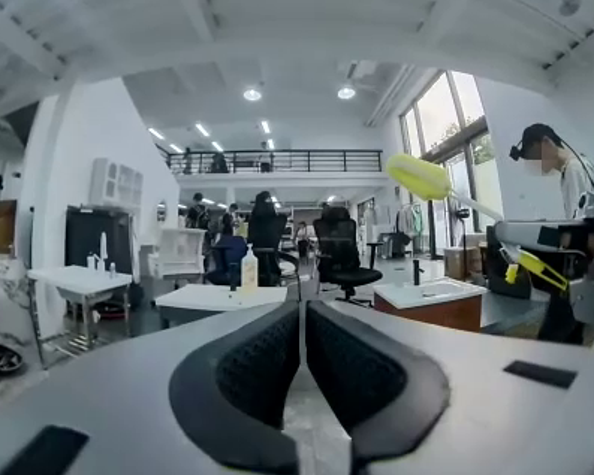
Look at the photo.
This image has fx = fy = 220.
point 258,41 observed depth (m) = 1.4
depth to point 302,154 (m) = 7.2
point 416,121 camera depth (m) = 5.3
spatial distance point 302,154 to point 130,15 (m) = 6.4
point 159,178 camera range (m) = 4.5
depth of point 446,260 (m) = 3.6
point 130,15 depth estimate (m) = 1.1
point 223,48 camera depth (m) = 1.4
